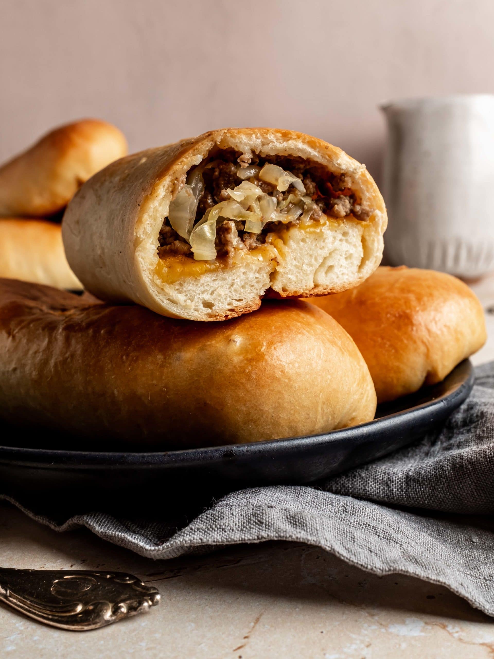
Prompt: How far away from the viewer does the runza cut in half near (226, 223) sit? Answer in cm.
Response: 29.4cm.

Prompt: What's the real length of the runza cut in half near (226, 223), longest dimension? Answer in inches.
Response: 3.7in.

